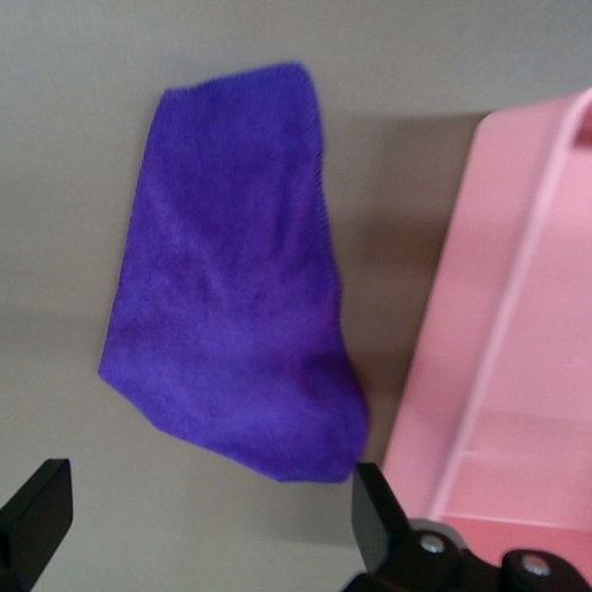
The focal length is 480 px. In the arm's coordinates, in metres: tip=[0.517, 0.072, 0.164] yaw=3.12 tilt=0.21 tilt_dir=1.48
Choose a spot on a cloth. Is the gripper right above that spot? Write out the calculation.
Cloth: pixel (234, 310)
Going straight down, the gripper lands at: (232, 309)
Gap right in the image ≈ 0.001 m
Gap up in the image ≈ 0.000 m
Image right, in the arm's axes = (cos(yaw), sin(yaw)) = (cos(3.12), sin(3.12)) = (-1.000, 0.022)
Image up, in the arm's axes = (-sin(yaw), cos(yaw)) = (-0.022, -1.000)
Move = gap right × image right + gap up × image up = 0.001 × (-1.000, 0.022) + 0.000 × (-0.022, -1.000) = (-0.001, 0.000) m
New position = tip + move = (0.517, 0.072) + (-0.001, 0.000) = (0.516, 0.072) m
Length of the move = √((-0.001)² + 0.000²) = 0.001 m
Lined up (within 0.02 m)? 0.001 < 0.02, so yes
